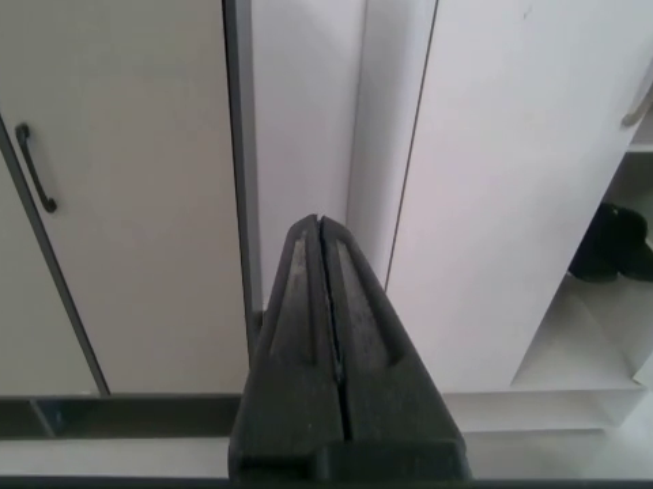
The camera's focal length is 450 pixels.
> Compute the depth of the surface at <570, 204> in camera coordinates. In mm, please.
649 mm
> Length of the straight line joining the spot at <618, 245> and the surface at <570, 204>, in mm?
269 mm
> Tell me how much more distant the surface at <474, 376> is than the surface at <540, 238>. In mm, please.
187 mm
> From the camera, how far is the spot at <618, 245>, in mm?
840 mm
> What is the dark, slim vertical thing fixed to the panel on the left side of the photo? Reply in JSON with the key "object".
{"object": "door handle"}
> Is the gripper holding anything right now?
No, its jaws look closed together with nothing visible between them.
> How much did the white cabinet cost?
The photo doesn't show its price, so I can't tell.
